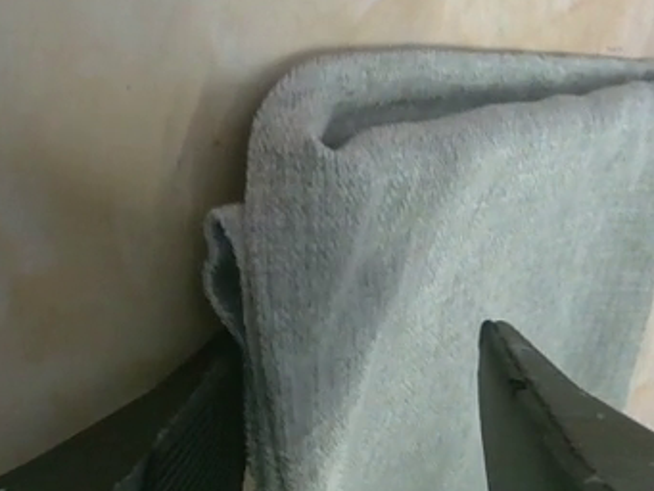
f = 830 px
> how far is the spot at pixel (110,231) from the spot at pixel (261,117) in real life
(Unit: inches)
1.2 in.
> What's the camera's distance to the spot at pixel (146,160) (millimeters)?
121 mm.
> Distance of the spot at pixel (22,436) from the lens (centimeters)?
12.1 cm.
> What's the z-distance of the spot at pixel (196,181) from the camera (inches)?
5.2 in.
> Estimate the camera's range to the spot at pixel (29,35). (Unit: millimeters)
100 mm.
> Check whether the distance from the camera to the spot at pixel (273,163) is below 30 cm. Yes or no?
Yes.
